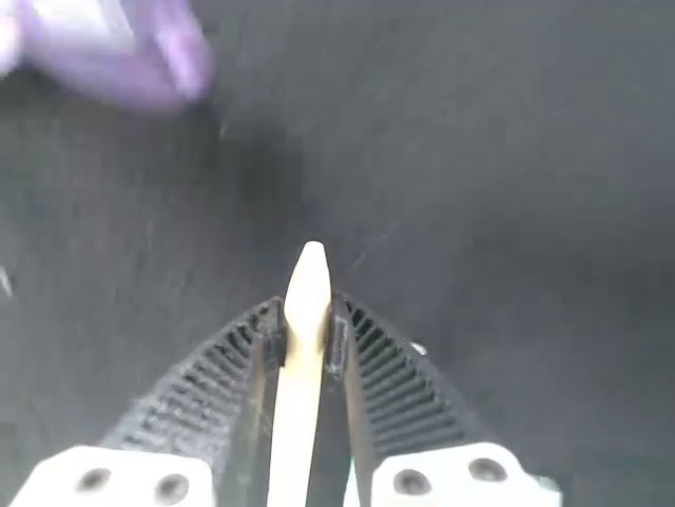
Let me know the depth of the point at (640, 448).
about 19.5 cm

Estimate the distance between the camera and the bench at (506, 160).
about 20.6 cm

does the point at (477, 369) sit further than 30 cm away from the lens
no

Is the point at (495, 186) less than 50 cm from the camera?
yes

